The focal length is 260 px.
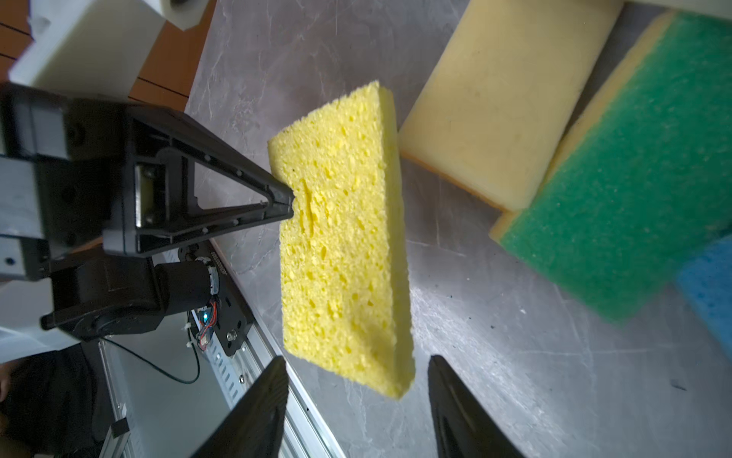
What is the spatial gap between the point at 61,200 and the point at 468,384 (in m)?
0.243

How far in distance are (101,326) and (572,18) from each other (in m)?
0.427

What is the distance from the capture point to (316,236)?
13.2cm

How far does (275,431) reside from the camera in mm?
81

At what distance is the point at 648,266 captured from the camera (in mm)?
118

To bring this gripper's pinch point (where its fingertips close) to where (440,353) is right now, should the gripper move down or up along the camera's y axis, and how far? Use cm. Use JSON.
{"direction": "down", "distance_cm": 4.2}

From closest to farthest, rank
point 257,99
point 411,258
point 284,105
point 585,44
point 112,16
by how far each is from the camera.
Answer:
point 112,16
point 585,44
point 411,258
point 284,105
point 257,99

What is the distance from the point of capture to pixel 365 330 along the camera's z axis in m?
0.113

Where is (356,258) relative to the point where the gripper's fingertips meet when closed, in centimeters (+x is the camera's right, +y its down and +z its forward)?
(0.0, -3.5, 2.2)

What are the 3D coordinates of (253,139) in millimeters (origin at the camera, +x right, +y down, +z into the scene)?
(-133, -99, 330)

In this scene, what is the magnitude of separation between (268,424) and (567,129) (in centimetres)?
20.1

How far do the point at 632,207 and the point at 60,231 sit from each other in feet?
0.825

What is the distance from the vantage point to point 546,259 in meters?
0.139

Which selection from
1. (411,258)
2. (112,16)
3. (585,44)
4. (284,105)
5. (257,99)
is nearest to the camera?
(112,16)

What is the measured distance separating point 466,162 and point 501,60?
0.188 feet

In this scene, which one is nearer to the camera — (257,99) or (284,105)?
(284,105)

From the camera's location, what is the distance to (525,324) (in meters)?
0.164

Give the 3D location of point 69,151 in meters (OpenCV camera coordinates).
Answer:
(-0.101, -0.023, 0.090)

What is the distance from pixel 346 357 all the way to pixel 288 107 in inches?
10.36

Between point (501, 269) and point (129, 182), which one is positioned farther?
point (501, 269)

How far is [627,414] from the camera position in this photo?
0.450ft

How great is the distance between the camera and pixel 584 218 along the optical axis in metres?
0.129

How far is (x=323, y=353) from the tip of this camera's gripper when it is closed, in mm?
40

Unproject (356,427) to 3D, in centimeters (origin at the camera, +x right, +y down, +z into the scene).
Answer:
(-0.1, 17.4, 23.2)

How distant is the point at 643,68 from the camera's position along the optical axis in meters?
0.117

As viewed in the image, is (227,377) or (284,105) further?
(227,377)

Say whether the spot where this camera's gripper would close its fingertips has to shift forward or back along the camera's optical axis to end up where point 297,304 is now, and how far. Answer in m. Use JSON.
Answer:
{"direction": "forward", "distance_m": 0.049}
